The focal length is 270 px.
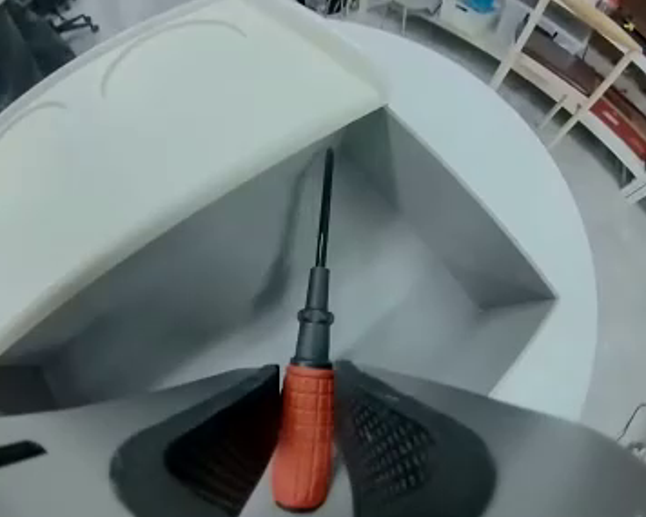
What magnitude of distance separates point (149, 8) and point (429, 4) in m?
1.95

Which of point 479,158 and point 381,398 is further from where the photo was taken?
point 479,158

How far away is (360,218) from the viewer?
0.530 feet

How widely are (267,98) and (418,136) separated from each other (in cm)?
6.9

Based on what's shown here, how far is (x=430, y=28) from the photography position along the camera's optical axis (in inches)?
51.03

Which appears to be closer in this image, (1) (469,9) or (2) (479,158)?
(2) (479,158)

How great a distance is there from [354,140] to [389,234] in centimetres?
5.9

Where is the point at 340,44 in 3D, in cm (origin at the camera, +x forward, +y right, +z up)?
(10.8, 0.9, 10.2)

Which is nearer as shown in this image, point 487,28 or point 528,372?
point 528,372

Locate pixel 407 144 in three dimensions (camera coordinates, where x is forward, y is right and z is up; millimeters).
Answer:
(117, 40, 52)

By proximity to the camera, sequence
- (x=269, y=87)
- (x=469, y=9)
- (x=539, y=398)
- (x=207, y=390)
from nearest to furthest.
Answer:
(x=207, y=390)
(x=269, y=87)
(x=539, y=398)
(x=469, y=9)

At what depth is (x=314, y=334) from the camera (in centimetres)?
10.8

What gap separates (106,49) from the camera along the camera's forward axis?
0.11 meters

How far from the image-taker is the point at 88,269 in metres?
0.08

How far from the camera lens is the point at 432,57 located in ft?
0.72

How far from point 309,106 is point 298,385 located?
114 millimetres

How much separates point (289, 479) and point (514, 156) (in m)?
0.26

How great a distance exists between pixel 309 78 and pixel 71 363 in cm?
20.7

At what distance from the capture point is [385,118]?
11.6cm

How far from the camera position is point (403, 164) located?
128 mm

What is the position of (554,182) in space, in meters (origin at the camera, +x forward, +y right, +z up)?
(0.188, 0.197, 0.060)

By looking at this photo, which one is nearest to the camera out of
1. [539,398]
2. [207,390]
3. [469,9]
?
[207,390]

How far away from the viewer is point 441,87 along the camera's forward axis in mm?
208
